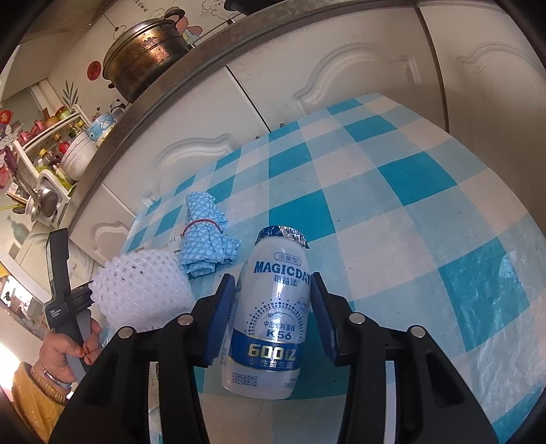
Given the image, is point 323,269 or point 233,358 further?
point 323,269

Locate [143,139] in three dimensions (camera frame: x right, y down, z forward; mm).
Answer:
(-275, -182, 352)

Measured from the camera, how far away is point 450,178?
0.415 feet

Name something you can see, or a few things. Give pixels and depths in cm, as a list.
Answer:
- small white drink bottle (273, 318): 9.1 cm

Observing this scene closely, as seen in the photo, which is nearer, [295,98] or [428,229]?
[428,229]

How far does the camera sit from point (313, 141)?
26.4 cm

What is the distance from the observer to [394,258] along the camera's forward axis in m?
0.12

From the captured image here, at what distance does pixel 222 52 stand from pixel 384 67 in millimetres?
299

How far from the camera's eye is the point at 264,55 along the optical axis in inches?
10.69

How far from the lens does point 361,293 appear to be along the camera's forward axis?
117 millimetres

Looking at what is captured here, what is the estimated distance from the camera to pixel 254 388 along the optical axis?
77 millimetres

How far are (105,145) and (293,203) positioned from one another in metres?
0.42

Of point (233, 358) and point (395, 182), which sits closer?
point (233, 358)

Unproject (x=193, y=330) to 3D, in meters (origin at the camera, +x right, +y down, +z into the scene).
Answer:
(-0.031, 0.040, 0.069)

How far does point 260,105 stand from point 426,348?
399 mm

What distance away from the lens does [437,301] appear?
87 mm

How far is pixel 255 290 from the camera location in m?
0.10

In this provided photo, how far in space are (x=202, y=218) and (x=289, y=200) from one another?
0.291ft
